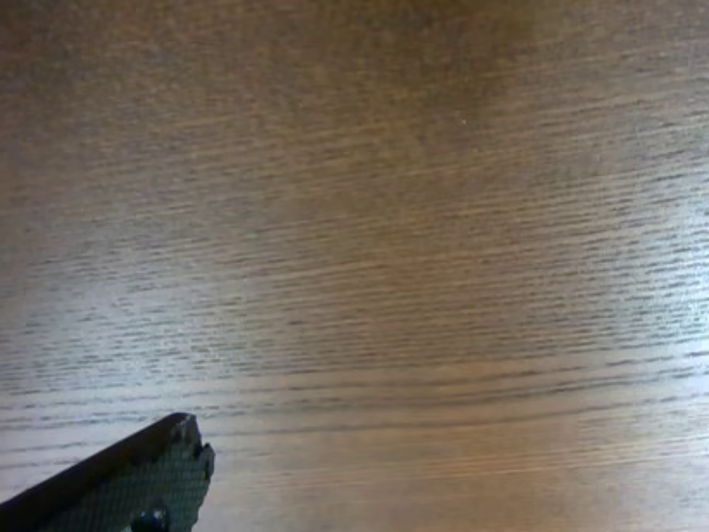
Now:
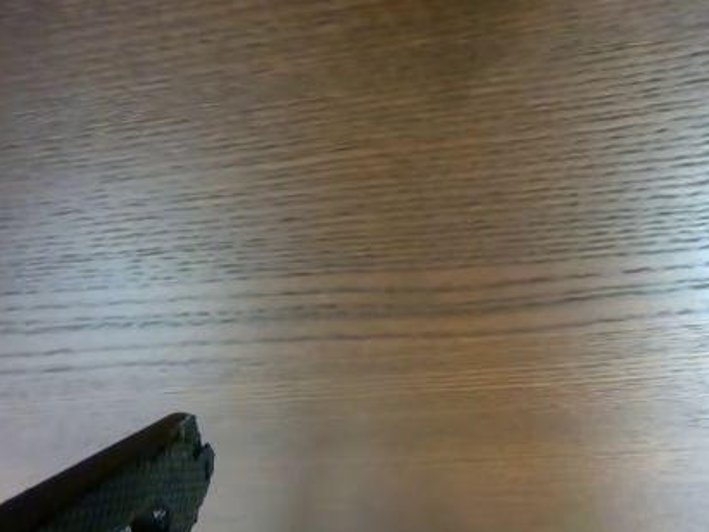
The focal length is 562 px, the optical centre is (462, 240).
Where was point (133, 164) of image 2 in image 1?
[155, 276]
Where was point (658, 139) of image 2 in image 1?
[630, 249]
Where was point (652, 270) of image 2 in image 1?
[635, 362]
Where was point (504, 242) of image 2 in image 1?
[496, 340]
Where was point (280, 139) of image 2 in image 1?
[290, 253]
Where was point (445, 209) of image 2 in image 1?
[441, 312]
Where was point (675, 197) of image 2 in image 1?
[651, 298]
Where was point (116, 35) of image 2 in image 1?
[147, 169]
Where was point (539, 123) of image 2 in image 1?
[523, 237]
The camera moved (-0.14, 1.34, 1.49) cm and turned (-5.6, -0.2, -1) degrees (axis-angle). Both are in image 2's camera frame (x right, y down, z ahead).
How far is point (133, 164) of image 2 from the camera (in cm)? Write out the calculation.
In image 1: (155, 276)
Lens distortion: small
With the camera's turn undone = (155, 276) rotated by (5.6, 0.2, 1) degrees = (158, 216)
Disparity in y = 216 - 164 = 52 px
Pixels from centre = 216 - 240 = -24 px
Depth = (focal length * move down - pixels from centre * move ahead) / disparity = (562 * 1.34 - (-24) * 1.49) / 52 = (753.08 - (-35.76)) / 52 = 788.84 / 52 = 15.2 cm
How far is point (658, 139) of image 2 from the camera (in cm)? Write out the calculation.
In image 1: (630, 249)
Lens distortion: small
With the camera's turn undone = (630, 249) rotated by (5.6, 0.2, 1) degrees = (633, 197)
Disparity in y = 197 - 139 = 58 px
Pixels from centre = 197 - 240 = -43 px
Depth = (focal length * move down - pixels from centre * move ahead) / disparity = (562 * 1.34 - (-43) * 1.49) / 58 = (753.08 - (-64.07)) / 58 = 817.15 / 58 = 14.1 cm
